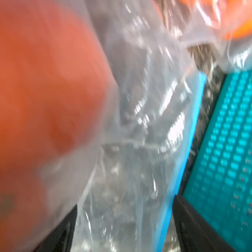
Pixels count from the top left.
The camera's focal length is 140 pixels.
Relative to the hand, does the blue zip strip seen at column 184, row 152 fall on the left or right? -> right
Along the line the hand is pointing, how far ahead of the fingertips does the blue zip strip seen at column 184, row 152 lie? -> roughly 11.7cm
